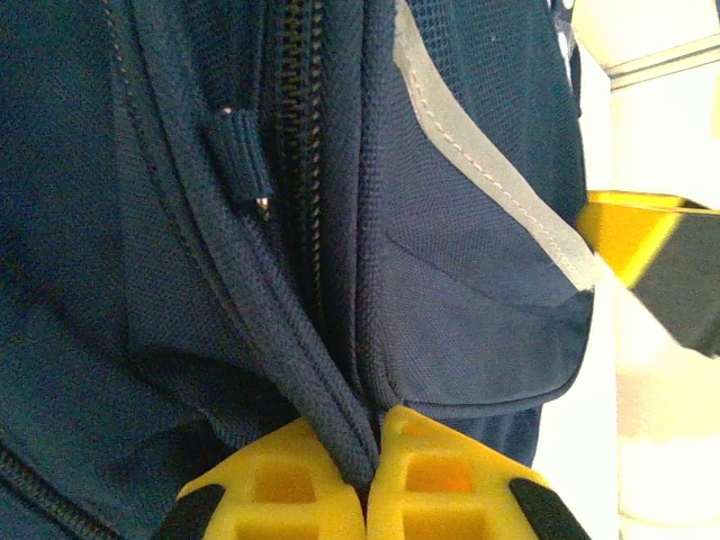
| the spot at (591, 88) depth from viewpoint (centimetres) | 59.7 |
| farther from lens, the spot at (656, 488) or the spot at (311, 286) | spot at (656, 488) |
| lens-to-spot at (309, 272) distance (centimetres) | 7.4 |
